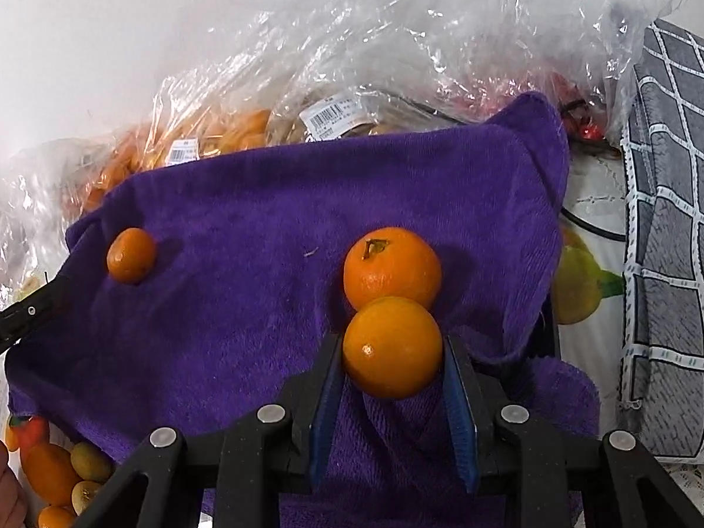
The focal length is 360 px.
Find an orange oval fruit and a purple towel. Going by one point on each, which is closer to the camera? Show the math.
Orange oval fruit: at (390, 263), depth ≈ 14.6 cm
Purple towel: at (233, 311), depth ≈ 18.5 cm
Depths: 14.6 < 18.5
Answer: orange oval fruit
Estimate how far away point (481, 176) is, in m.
0.199
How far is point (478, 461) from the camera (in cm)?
6.5
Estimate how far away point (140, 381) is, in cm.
16.1
